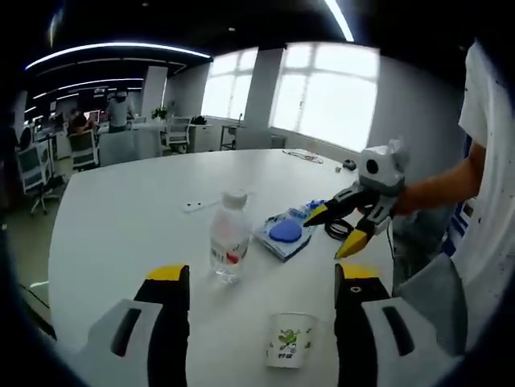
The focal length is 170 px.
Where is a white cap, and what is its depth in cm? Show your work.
Location: (233, 201)
Edge pixels: (222, 199), (246, 199)
Apparent span = 246 - 222 = 24 px
Physical span ≈ 3.2 cm
Depth = focal length * physical span / apparent span = 170 * 3.2 / 24 = 22.7 cm
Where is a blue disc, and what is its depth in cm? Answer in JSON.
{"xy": [286, 231], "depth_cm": 44.1}
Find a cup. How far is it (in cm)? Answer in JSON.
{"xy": [294, 328], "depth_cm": 15.9}
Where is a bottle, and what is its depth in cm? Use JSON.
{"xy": [231, 225], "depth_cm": 22.6}
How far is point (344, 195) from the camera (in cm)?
26.3
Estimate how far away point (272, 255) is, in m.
0.364
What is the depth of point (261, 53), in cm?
261.3
